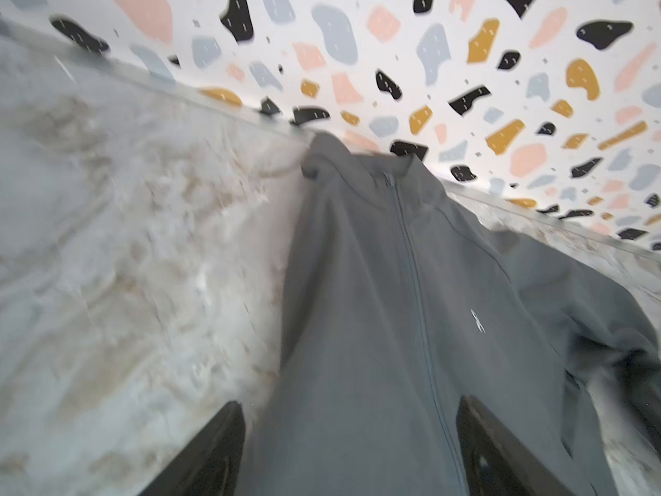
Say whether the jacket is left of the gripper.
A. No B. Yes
A. No

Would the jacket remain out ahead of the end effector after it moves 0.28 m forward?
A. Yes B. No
B. No

